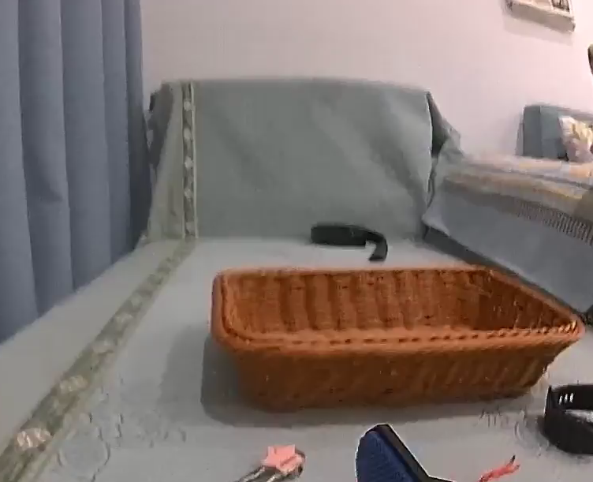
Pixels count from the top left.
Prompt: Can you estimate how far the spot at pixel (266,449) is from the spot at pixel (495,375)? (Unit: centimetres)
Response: 17.9 cm

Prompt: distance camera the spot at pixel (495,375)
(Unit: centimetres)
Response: 32.1 cm

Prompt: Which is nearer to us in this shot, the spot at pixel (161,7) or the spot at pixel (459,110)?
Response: the spot at pixel (161,7)

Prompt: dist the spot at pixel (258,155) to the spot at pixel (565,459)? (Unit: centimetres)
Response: 105.1 cm

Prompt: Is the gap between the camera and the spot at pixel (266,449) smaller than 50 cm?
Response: yes

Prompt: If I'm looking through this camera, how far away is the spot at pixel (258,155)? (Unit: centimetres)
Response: 121.6 cm

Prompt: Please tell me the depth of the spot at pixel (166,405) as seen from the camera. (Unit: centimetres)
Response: 27.3 cm

